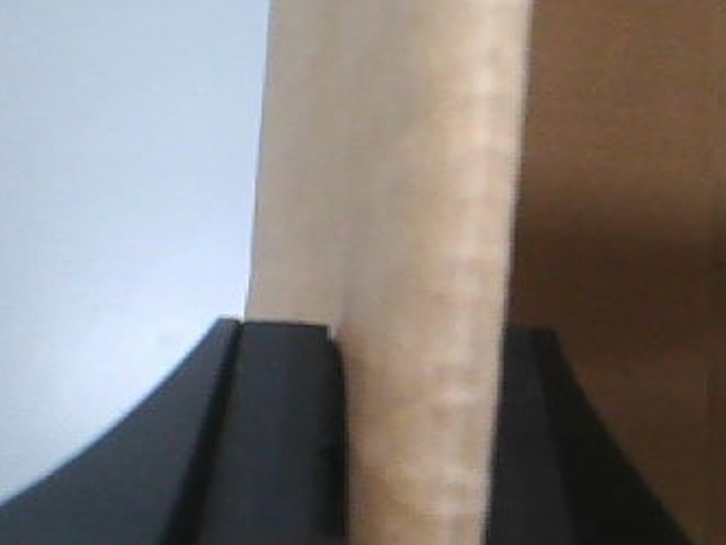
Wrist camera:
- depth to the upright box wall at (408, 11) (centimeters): 9
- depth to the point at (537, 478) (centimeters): 9
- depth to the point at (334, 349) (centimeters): 11
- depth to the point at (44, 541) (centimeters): 8
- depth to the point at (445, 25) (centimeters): 8
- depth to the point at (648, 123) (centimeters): 35
